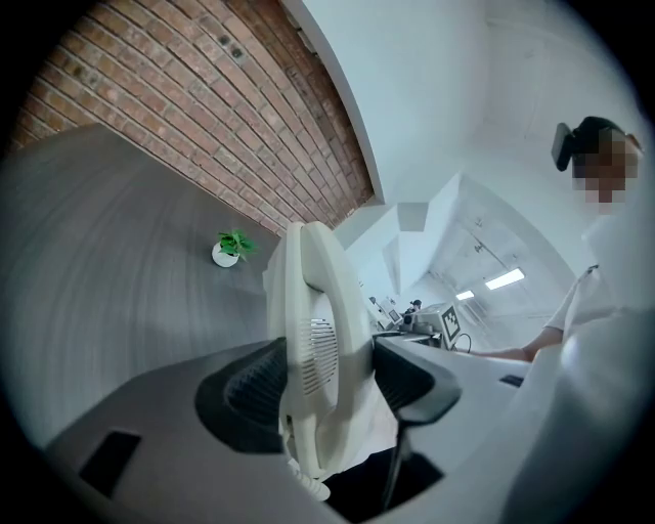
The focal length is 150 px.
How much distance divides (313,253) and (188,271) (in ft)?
0.94

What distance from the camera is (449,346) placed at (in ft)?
0.66

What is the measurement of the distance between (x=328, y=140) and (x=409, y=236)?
4.625ft

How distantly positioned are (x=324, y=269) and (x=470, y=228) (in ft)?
11.54

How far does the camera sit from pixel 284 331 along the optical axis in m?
0.09

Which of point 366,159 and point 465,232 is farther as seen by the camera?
point 465,232

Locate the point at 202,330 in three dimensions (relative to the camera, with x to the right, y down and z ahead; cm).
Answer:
(-19.4, 10.5, 18.8)

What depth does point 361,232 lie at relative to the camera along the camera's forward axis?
1017 millimetres

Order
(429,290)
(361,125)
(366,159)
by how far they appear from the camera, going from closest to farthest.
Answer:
(361,125) → (366,159) → (429,290)

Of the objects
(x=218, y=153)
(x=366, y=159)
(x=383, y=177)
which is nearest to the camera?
(x=218, y=153)

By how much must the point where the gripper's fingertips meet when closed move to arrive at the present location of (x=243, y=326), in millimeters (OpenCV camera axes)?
(-170, 71, 151)

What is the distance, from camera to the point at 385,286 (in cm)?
337.5

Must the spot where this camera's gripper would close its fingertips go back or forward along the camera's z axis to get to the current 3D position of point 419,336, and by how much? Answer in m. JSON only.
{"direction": "forward", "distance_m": 0.109}

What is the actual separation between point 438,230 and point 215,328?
3.03m

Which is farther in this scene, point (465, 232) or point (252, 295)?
point (465, 232)

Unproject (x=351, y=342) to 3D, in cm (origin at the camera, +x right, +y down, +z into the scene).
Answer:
(1.3, 4.5, 8.0)

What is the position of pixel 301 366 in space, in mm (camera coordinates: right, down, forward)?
(-16, 65, 83)

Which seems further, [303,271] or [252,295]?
[252,295]

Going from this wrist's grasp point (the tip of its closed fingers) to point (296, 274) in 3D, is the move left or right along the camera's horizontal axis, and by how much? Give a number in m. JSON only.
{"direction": "left", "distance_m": 0.029}

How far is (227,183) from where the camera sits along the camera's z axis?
1.740ft

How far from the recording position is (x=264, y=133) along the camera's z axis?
0.47m

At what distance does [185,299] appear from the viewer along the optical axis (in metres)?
0.20

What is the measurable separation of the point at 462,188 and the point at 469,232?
203.5 centimetres

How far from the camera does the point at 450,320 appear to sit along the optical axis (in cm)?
21.9

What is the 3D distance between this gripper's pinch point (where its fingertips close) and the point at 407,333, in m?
0.22

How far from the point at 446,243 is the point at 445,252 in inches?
18.11

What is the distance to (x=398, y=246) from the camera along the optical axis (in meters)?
1.64
